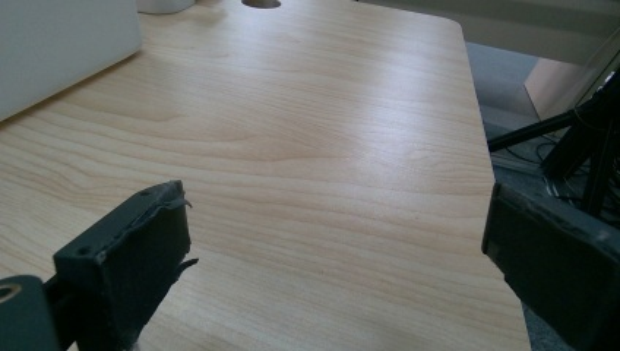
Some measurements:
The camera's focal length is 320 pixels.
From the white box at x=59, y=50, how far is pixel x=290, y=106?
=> approx. 6.0 in
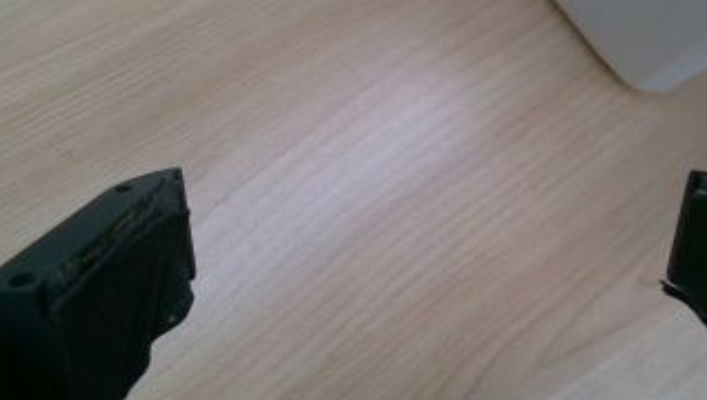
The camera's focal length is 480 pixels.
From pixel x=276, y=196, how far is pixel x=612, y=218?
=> approx. 5.2 in
